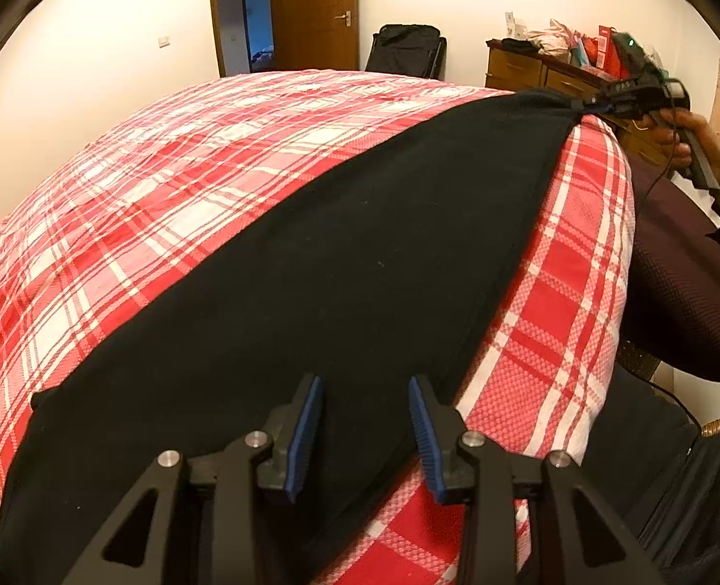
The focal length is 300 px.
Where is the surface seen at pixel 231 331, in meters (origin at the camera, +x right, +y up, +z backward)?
(-0.058, -0.017, -0.125)

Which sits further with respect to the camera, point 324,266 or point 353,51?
point 353,51

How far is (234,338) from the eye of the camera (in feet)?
0.404

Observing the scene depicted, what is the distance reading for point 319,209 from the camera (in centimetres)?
18.1

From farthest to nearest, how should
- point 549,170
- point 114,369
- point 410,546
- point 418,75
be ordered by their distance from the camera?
point 418,75 → point 549,170 → point 114,369 → point 410,546

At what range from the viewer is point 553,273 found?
148 mm

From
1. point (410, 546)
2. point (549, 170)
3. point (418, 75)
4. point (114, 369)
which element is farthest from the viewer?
point (418, 75)

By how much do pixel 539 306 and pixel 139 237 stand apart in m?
0.295

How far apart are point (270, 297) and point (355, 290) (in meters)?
0.042

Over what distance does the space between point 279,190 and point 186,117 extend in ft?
1.634

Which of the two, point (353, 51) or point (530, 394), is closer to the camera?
point (530, 394)

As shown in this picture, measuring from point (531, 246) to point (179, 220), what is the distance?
0.262 m

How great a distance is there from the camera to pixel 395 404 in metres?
0.109

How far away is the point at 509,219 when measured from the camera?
0.164 meters

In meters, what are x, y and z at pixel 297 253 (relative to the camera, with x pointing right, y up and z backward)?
(-0.034, 0.021, -0.157)

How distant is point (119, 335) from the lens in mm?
114

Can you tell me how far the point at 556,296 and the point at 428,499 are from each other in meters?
0.125

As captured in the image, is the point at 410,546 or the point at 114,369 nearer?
the point at 410,546

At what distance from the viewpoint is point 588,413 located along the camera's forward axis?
0.349 ft

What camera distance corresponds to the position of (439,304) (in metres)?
0.135

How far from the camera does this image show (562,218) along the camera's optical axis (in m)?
0.165

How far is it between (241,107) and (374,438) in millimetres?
582

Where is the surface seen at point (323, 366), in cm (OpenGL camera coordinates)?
(-1.5, -3.0, -11.8)
